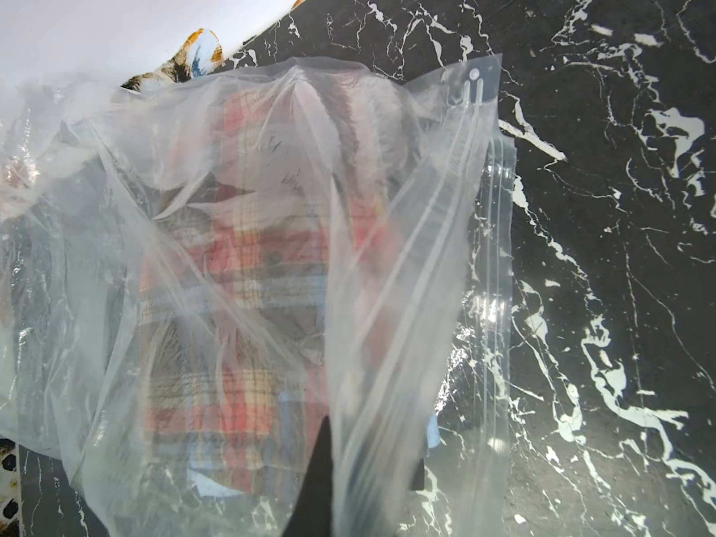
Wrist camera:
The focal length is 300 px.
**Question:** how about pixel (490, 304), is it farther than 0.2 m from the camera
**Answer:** yes

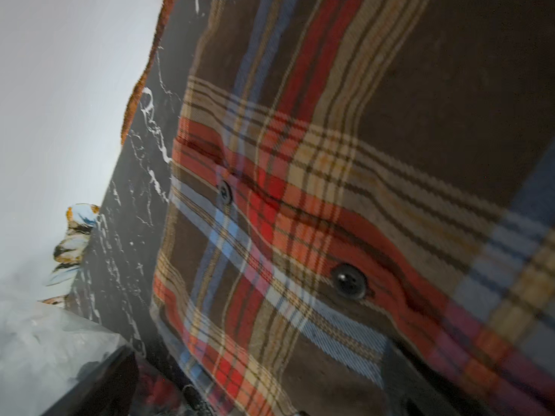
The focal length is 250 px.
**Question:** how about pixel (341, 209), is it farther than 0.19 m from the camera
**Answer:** no

